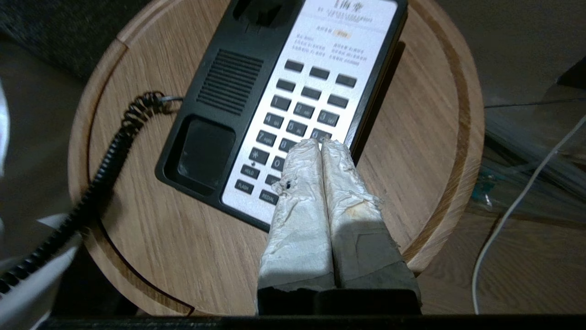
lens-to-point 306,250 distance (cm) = 7.4
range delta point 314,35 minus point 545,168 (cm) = -33.9
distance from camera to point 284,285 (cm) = 6.8
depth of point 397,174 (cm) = 24.2
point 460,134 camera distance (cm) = 24.0
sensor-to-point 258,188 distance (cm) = 22.5
